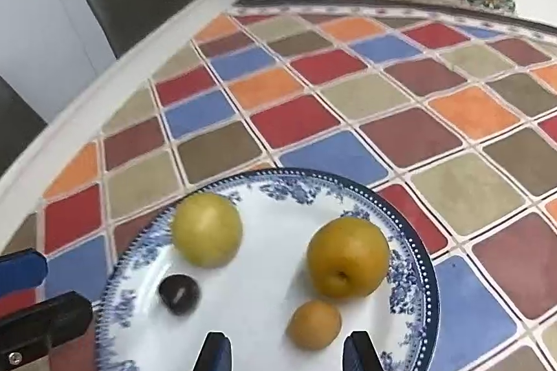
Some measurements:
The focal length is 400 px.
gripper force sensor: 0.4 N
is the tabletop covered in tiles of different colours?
yes, the tabletop has tiles in several different colours.
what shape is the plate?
round
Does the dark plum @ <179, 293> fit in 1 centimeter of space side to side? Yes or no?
no
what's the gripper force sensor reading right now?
the gripper force sensor reads 0.4 N.
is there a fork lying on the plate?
no, there isn't
